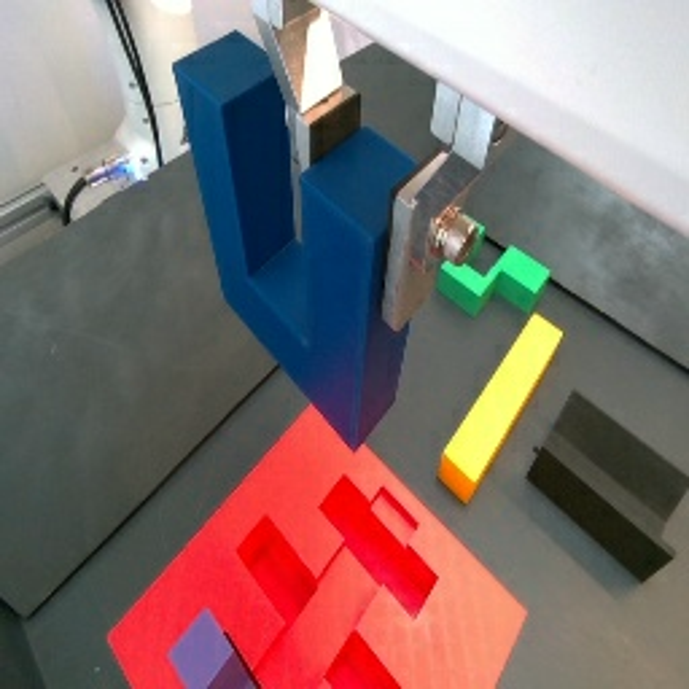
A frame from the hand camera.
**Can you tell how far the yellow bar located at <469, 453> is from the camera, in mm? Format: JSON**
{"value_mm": 415}

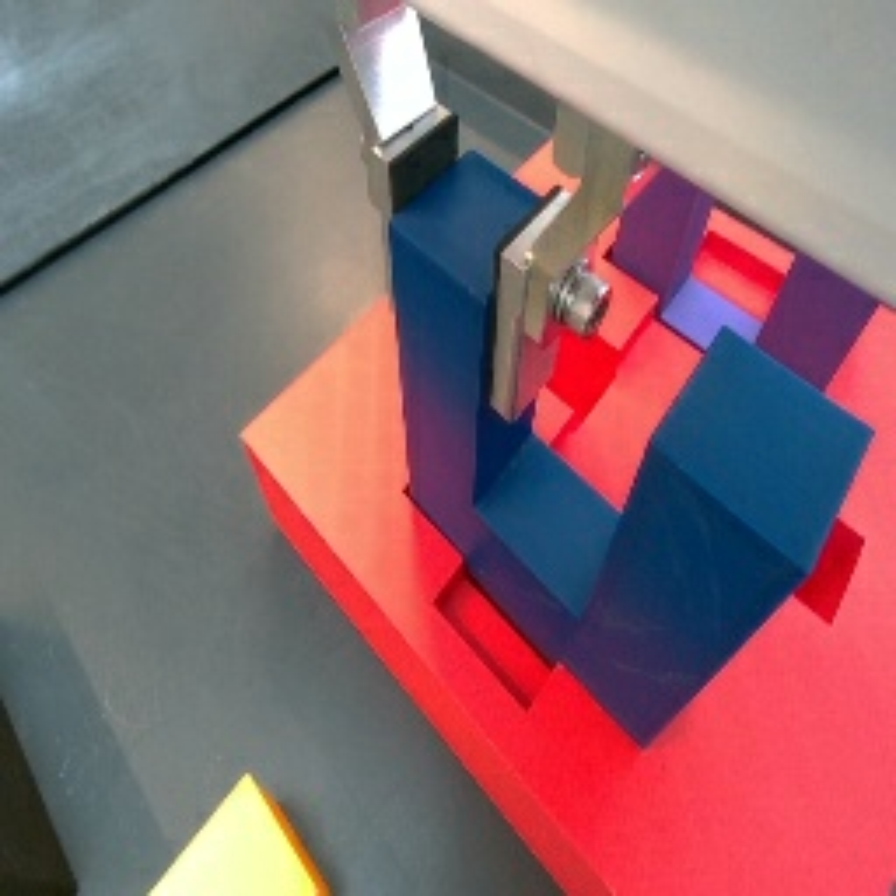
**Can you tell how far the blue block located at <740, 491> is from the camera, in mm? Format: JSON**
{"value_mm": 98}

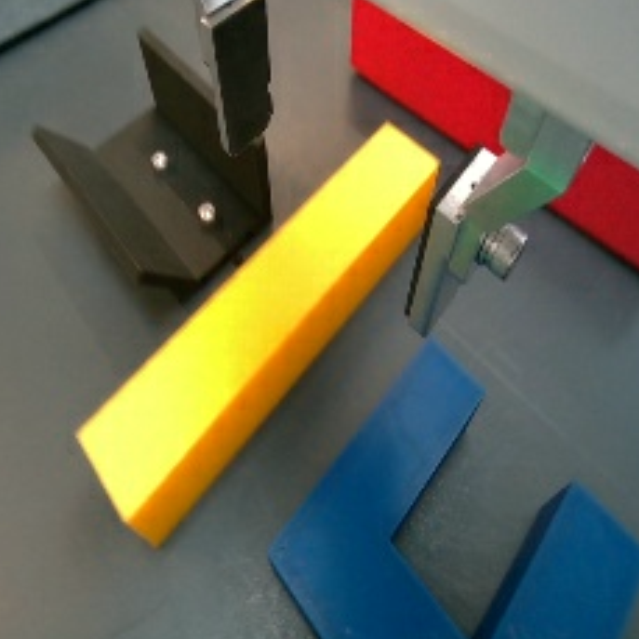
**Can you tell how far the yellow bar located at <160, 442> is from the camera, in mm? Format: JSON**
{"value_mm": 173}

